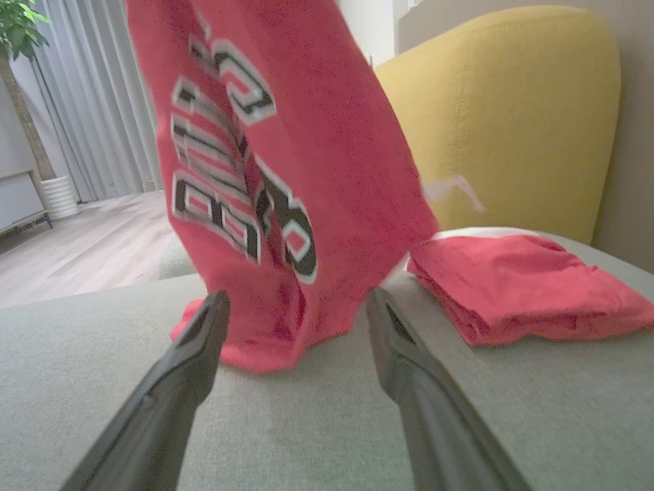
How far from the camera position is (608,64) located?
0.57 m

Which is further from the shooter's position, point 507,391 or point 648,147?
point 648,147

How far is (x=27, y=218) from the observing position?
2.43m

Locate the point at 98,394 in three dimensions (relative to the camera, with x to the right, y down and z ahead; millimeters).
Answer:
(-188, 122, 252)

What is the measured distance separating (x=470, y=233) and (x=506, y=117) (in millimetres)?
309

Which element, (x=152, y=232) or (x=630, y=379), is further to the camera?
(x=152, y=232)

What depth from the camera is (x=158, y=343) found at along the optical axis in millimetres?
308

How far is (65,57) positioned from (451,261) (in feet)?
14.57

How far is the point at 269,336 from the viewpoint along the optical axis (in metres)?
0.25

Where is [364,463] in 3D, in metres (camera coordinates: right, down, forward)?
(0.023, 0.130, 0.194)

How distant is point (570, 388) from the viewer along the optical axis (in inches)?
9.25

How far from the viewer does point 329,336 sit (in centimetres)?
28.9

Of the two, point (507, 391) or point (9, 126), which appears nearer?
point (507, 391)

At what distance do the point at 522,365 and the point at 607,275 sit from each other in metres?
0.12

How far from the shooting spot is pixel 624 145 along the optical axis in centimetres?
63.1

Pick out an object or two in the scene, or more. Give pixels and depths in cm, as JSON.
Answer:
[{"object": "yellow back cushion", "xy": [506, 114], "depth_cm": 58.5}]

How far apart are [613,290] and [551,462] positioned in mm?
151

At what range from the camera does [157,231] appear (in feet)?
7.07
